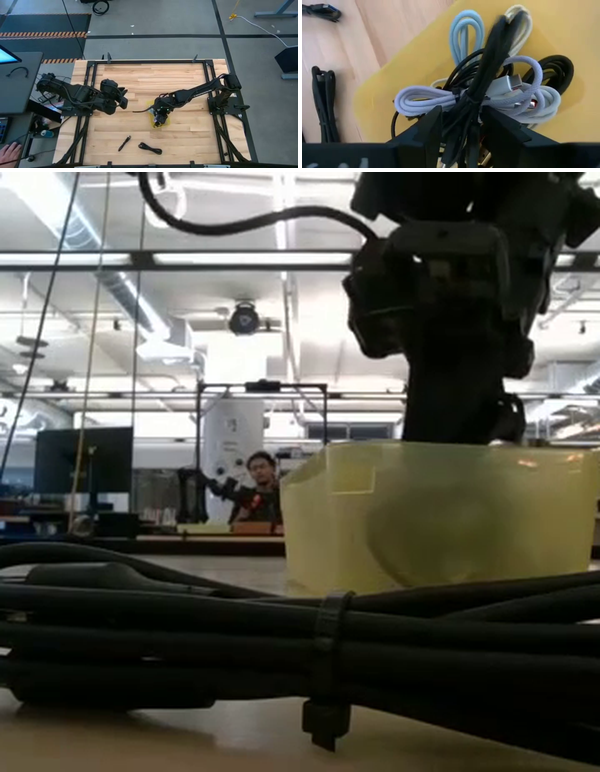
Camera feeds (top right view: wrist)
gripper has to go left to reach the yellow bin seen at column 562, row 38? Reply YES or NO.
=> NO.
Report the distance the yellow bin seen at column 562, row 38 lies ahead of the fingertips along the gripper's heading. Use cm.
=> 4.8 cm.
